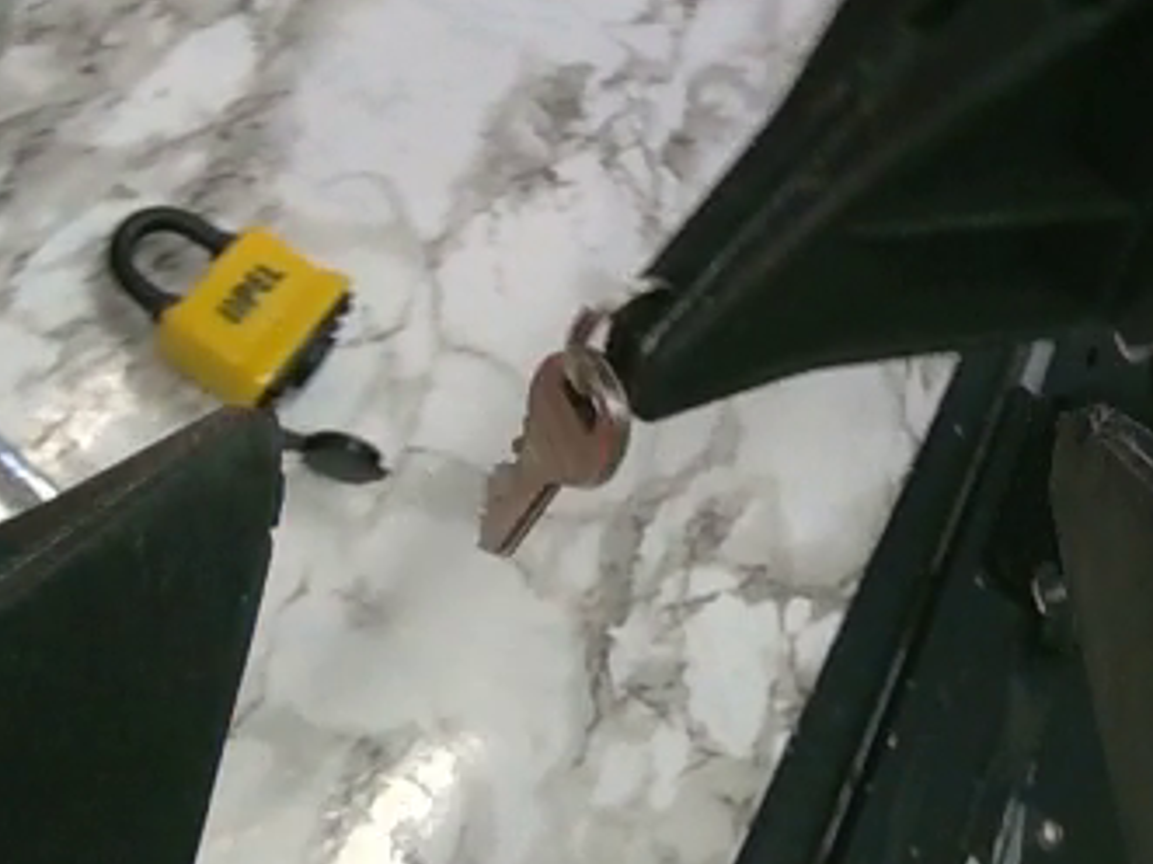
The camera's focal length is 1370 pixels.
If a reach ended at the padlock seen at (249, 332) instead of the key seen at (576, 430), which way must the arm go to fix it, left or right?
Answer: Right
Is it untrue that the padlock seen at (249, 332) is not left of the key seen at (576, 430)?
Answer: Yes
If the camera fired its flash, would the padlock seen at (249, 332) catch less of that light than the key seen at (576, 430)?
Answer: Yes
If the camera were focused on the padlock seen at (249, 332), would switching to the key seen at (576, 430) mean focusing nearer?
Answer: Yes
